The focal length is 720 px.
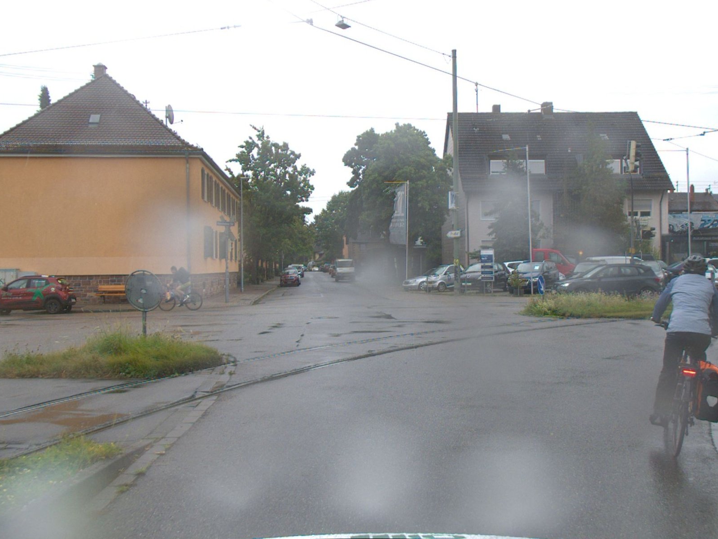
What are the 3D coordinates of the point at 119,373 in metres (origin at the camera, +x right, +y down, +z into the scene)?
(-3.44, 1.42, 10.45)

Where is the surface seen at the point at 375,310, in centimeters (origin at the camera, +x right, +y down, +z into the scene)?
(58, 134, 2472)

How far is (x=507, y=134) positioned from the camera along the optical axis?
59.6 m

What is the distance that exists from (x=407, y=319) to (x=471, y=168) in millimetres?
37329

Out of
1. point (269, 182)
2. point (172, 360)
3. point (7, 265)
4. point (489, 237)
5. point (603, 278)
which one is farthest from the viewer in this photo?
point (269, 182)

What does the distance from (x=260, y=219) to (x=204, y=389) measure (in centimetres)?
4968

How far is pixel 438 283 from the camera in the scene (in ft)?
138

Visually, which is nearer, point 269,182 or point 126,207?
point 126,207

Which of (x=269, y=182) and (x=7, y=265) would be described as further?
(x=269, y=182)

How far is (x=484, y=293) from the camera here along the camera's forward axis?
119 ft

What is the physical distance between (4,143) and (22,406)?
29257 mm

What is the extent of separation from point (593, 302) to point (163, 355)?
1558cm

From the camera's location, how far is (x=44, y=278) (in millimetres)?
29764

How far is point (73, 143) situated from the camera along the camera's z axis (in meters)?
34.2

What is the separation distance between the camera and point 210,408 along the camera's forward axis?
8.02 m

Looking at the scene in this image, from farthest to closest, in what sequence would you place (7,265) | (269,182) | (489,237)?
1. (269,182)
2. (489,237)
3. (7,265)

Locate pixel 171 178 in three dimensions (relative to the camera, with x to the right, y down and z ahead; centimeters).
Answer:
(-882, -409, 3422)

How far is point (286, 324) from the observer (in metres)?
19.4

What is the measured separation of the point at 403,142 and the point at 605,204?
615 inches

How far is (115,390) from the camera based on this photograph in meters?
9.44

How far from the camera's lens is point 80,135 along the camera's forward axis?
34704mm

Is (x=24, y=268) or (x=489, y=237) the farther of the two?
(x=489, y=237)

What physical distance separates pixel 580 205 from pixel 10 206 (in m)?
37.5
